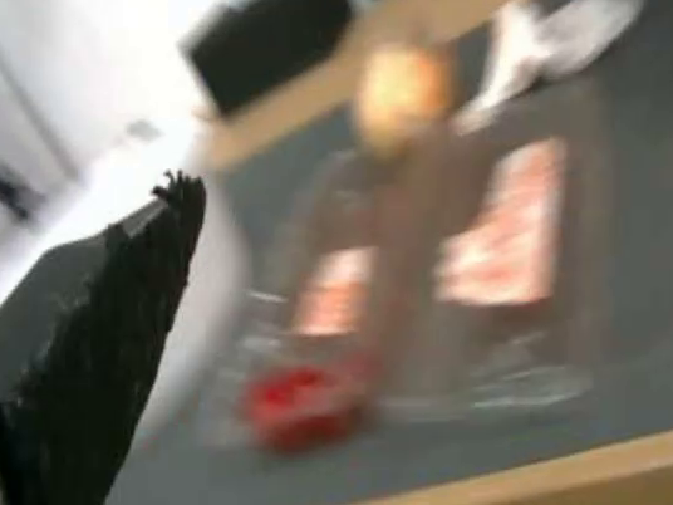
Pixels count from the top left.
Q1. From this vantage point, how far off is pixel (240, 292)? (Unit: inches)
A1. 19.5 in or so.

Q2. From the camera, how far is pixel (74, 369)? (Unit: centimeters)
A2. About 8.7 cm from the camera.

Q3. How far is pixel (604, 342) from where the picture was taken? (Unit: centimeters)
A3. The depth is 26.3 cm.

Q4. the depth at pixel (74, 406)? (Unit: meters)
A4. About 0.087 m from the camera.

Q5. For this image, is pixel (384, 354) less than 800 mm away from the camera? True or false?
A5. True

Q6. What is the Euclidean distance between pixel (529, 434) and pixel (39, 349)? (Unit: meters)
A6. About 0.221 m, straight-line.

